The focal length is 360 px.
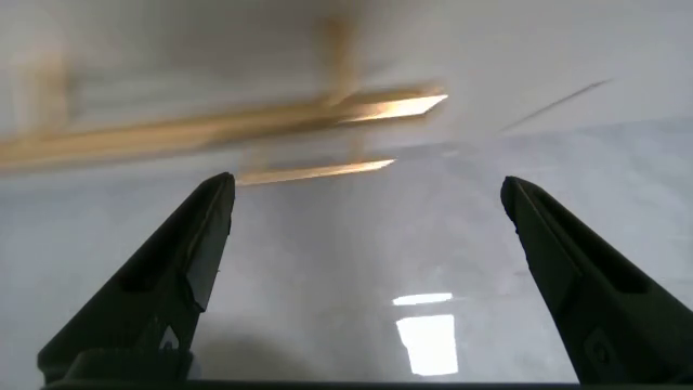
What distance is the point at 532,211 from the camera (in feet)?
0.32

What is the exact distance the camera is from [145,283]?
76mm

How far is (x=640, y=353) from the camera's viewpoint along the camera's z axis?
6.6 cm

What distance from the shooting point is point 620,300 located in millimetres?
71

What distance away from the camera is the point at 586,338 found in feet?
0.26

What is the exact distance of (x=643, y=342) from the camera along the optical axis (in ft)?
0.21

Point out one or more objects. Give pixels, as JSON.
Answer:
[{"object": "blurred gold handle", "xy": [238, 125]}]

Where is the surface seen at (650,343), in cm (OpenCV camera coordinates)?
(5.6, 2.8, 6.5)

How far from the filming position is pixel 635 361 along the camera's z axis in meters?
0.07

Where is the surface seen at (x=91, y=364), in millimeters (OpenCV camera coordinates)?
(-42, 28, 58)

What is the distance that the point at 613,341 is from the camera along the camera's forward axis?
7.1 centimetres
